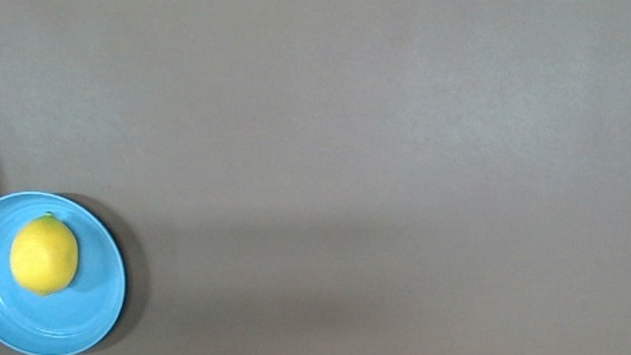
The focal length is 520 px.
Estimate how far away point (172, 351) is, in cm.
63.4
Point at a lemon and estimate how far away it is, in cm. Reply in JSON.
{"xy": [46, 256], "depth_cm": 56.1}
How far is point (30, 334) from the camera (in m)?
0.620
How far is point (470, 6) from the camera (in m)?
0.553
